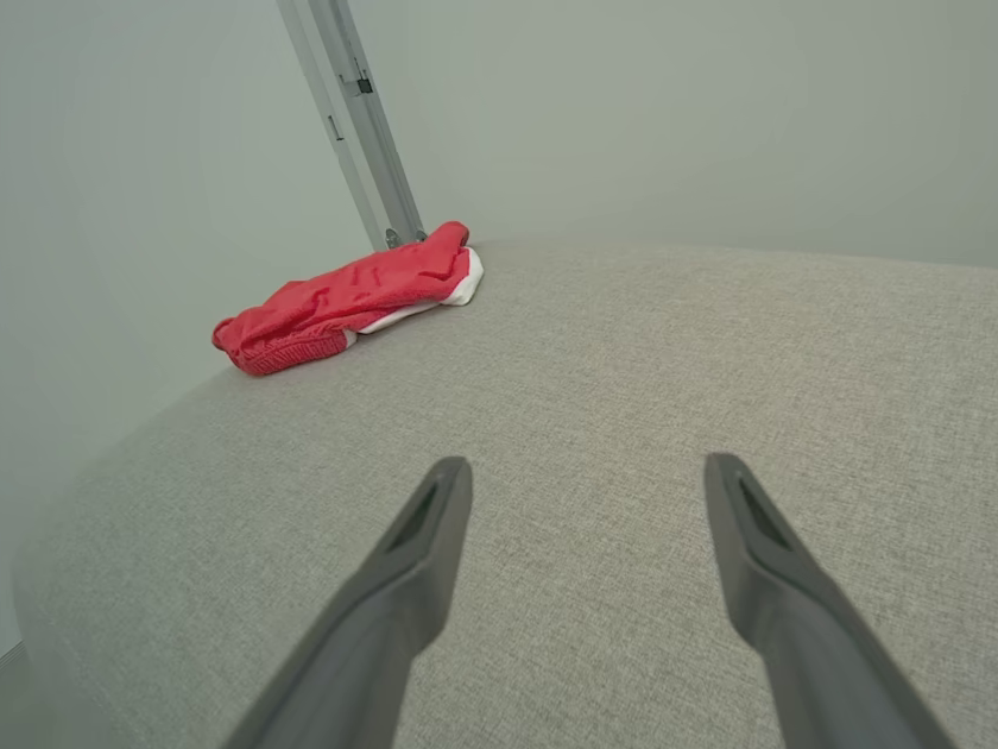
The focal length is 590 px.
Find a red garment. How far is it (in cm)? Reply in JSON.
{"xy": [299, 328], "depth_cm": 44.3}
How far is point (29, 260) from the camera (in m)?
0.619
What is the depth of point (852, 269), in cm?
40.6
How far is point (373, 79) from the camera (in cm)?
94.9
